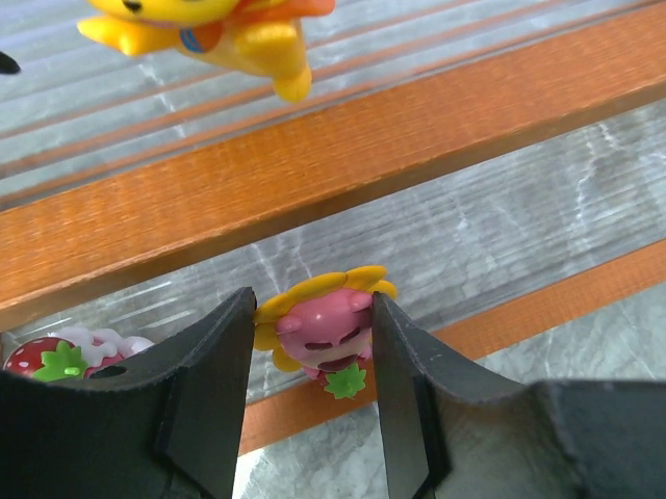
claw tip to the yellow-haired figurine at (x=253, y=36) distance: 10.1 cm
